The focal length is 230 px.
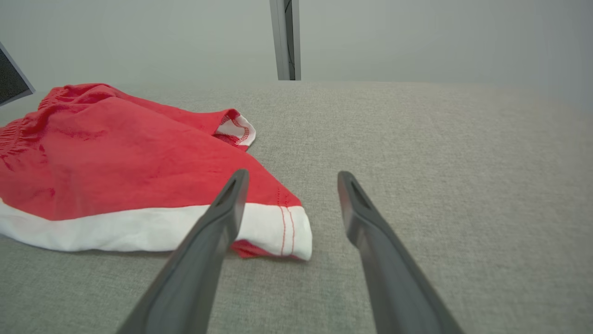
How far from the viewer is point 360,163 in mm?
199

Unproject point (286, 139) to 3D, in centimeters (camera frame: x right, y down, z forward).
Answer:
(-0.9, -2.5, 23.2)

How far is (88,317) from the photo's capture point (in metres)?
0.122

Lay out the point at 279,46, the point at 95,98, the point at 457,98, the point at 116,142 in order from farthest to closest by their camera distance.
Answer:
the point at 279,46, the point at 457,98, the point at 95,98, the point at 116,142

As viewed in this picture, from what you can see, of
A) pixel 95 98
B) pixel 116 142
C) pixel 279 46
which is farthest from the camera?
pixel 279 46

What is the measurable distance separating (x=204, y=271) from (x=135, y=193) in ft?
0.427

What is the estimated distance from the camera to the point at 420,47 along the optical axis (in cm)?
57.0

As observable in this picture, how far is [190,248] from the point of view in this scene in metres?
0.068

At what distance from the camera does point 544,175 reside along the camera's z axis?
0.596ft

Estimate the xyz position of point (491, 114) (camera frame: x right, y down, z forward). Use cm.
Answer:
(23.0, -5.8, 25.8)

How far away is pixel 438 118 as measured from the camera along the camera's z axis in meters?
0.253

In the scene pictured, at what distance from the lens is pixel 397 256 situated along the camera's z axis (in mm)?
67

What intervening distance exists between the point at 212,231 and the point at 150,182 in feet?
0.400

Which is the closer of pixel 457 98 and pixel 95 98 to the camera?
pixel 95 98

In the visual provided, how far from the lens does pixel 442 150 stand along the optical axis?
21.0 centimetres

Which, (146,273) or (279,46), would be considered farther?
(279,46)

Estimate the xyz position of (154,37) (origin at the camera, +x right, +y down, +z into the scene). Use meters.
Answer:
(-0.415, -0.374, 0.654)

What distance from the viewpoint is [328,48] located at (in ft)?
2.007

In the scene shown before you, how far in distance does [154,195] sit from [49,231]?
8.4 centimetres

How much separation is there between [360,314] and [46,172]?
0.267m

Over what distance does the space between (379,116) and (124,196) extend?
9.99 inches

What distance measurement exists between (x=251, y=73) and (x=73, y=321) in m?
0.667

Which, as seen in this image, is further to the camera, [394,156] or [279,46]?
[279,46]
